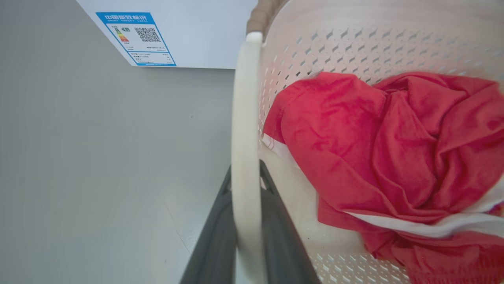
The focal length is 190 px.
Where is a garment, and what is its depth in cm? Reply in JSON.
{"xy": [392, 144], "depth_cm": 17.6}
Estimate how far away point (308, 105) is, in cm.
20.6
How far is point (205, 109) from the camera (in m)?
0.247
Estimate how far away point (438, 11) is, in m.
0.127
